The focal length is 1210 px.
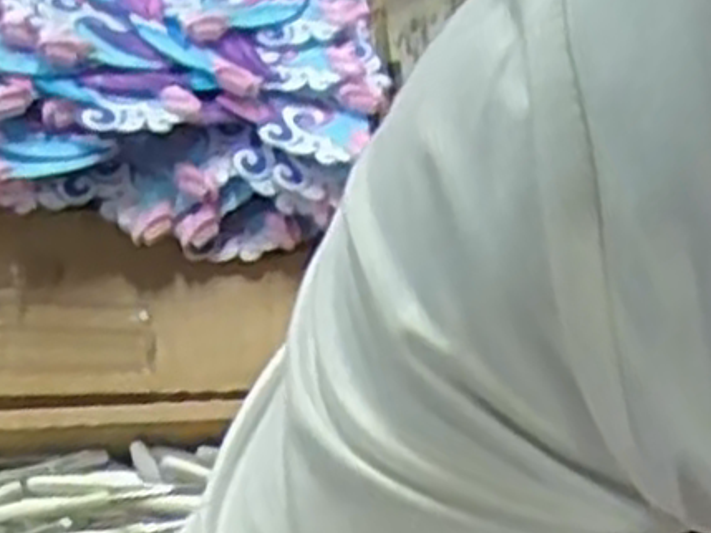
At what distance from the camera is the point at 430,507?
0.741 ft

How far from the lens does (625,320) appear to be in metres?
0.195

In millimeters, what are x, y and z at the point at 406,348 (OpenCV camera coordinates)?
(9, 15, 222)

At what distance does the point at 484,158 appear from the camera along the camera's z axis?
0.212 metres

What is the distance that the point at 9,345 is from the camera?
2.098 ft

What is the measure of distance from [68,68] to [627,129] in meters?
0.518

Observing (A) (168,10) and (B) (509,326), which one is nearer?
(B) (509,326)

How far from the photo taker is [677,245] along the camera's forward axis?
0.191m

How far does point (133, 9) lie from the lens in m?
0.717

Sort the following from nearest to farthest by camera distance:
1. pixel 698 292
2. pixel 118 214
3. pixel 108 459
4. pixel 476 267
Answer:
pixel 698 292 < pixel 476 267 < pixel 108 459 < pixel 118 214

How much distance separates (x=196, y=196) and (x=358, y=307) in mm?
450

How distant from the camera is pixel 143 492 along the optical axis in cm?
56.5

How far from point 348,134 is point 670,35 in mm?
493

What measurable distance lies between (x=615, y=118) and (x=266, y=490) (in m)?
0.105

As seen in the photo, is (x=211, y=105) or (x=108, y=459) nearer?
(x=108, y=459)

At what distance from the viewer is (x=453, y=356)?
0.216 metres

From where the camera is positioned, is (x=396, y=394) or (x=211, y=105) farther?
(x=211, y=105)

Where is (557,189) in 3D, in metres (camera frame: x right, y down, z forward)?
(0.033, -0.012, 0.197)

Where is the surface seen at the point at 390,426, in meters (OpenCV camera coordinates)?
(0.006, 0.030, 0.226)

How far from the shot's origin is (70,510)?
0.554 m

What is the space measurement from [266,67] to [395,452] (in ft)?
1.673

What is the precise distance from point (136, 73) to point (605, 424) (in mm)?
511

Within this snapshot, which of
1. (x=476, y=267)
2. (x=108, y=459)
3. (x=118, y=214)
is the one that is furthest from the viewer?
(x=118, y=214)
